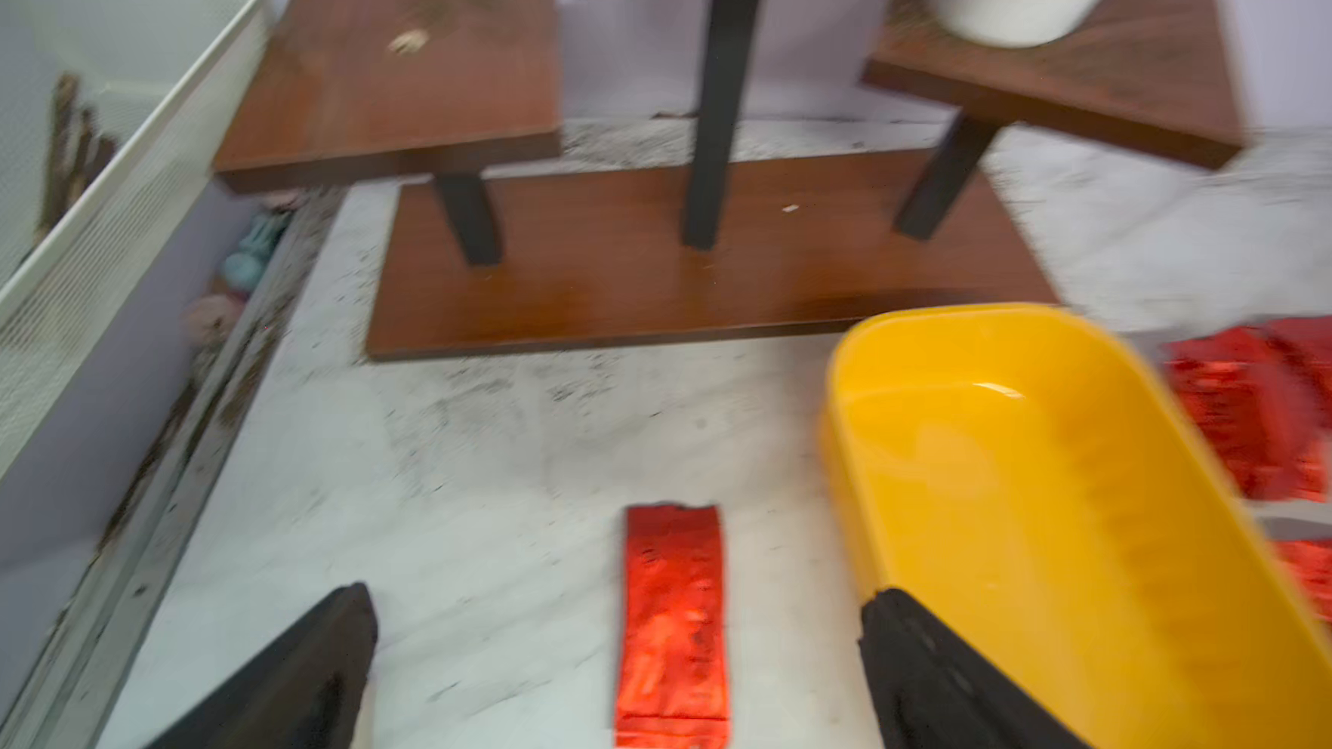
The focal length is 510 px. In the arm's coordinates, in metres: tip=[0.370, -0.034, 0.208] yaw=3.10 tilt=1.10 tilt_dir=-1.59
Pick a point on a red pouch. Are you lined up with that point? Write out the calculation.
Red pouch: at (671, 627)
Going straight down, the gripper lands at: (638, 685)
Offset right in the picture ~ 0.017 m
Offset up in the picture ~ 0.023 m
Picture right, in the arm's axes = (cos(yaw), sin(yaw)) = (cos(3.10), sin(3.10)) = (-0.999, 0.042)
Picture up, in the arm's axes = (-sin(yaw), cos(yaw)) = (-0.042, -0.999)
Move = offset right * picture right + offset up * picture up = 0.017 * (-0.999, 0.042) + 0.023 * (-0.042, -0.999) = (-0.018, -0.022) m
New position = tip + move = (0.370, -0.034) + (-0.018, -0.022) = (0.352, -0.056) m
Distance to move = sqrt((-0.018)**2 + (-0.022)**2) = 0.028 m
Lined up (within 0.02 m)? 0.028 >= 0.02, so no
